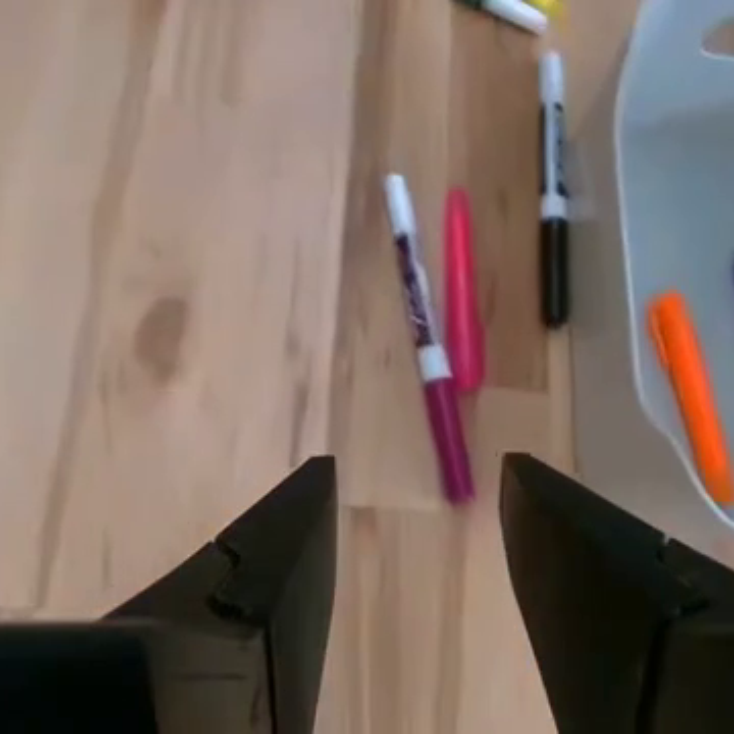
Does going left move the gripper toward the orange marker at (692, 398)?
No
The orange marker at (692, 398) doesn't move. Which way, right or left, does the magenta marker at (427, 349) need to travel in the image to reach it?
right
